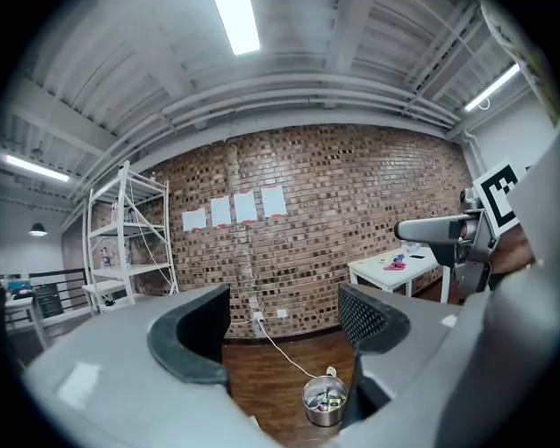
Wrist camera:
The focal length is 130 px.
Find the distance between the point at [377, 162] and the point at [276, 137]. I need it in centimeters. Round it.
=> Roughly 122 centimeters in a straight line.
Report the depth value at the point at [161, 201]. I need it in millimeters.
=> 1340 millimeters.
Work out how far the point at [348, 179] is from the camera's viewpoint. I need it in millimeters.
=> It's roughly 1289 millimeters from the lens.
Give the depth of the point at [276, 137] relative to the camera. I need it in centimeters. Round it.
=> Around 135 centimeters.
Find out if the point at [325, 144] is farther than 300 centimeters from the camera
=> No
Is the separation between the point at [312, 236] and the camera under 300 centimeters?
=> Yes
